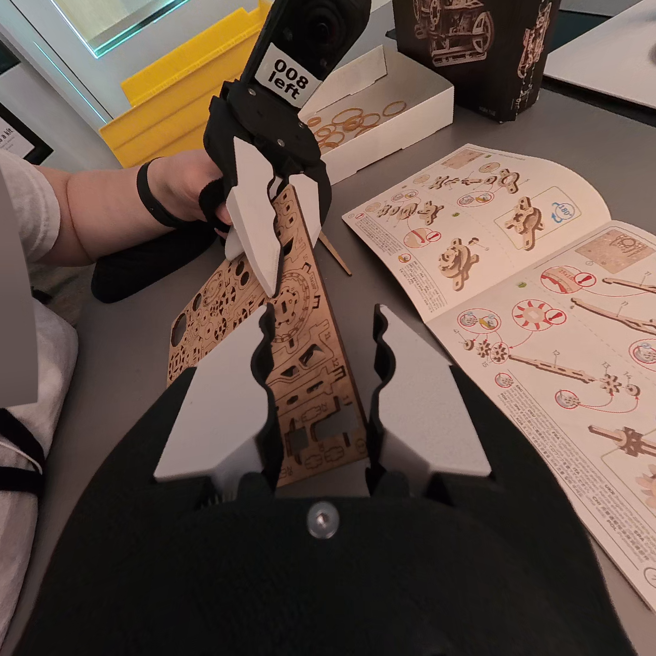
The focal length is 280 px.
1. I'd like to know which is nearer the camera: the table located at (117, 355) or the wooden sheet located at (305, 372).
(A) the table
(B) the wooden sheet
(B) the wooden sheet
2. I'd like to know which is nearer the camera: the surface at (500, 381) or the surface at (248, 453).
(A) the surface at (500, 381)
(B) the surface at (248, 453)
(B) the surface at (248, 453)
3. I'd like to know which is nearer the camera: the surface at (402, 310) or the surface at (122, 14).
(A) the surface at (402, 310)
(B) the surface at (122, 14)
(A) the surface at (402, 310)
